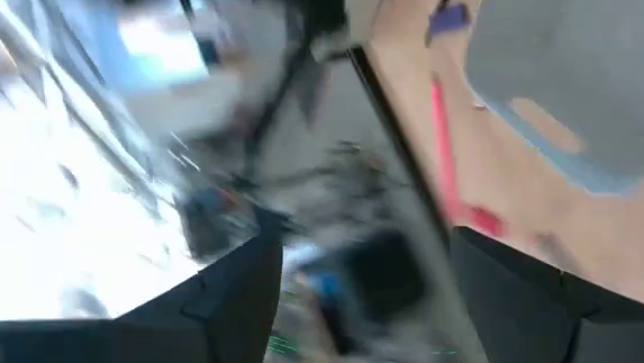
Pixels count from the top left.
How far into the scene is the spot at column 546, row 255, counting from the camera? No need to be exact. I'd say 34 centimeters.
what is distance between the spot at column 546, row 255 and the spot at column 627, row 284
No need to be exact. That's roughly 7 centimeters.
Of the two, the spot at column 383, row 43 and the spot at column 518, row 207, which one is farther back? I'd go with the spot at column 383, row 43.
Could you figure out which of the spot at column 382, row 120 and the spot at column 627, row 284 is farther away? The spot at column 382, row 120, I'd say.
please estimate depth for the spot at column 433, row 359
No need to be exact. The spot at column 433, row 359 sits about 272 centimeters away.
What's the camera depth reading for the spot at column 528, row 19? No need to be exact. Its depth is about 25 centimeters.
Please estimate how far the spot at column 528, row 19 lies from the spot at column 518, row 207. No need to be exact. It's about 18 centimeters.
